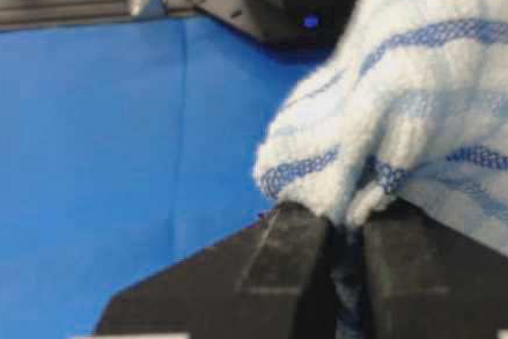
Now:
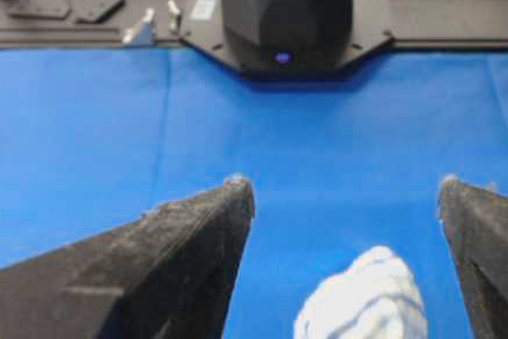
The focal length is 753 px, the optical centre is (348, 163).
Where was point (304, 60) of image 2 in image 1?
[335, 24]
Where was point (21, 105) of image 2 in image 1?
[24, 97]
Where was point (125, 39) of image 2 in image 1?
[134, 11]
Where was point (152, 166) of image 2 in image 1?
[171, 161]
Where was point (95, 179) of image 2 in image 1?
[109, 181]
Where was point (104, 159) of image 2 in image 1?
[118, 155]
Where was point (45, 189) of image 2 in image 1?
[55, 196]
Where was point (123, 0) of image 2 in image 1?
out of view
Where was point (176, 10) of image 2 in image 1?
out of view
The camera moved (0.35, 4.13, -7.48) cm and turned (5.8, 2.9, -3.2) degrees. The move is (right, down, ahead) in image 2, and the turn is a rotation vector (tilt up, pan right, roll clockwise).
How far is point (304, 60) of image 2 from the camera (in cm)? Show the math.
In image 1: (335, 24)
Lens distortion: small
Without the rotation = (335, 24) rotated by (-5.8, -2.9, 3.2) degrees = (303, 100)
Shift in y = 100 - 60 = 40 px
Pixels from centre = 100 - 163 = -63 px
Depth = (focal length * move down - pixels from centre * move ahead) / shift = (753 * 4.13 - (-63) * (-7.48)) / 40 = (3109.89 - 471.24) / 40 = 2638.65 / 40 = 66.0 cm
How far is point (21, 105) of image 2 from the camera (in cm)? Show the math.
In image 1: (24, 97)
Lens distortion: small
Without the rotation = (24, 97) rotated by (-5.8, -2.9, 3.2) degrees = (-18, 153)
Shift in y = 153 - 105 = 48 px
Pixels from centre = 153 - 163 = -10 px
Depth = (focal length * move down - pixels from centre * move ahead) / shift = (753 * 4.13 - (-10) * (-7.48)) / 48 = (3109.89 - 74.8) / 48 = 3035.09 / 48 = 63.2 cm
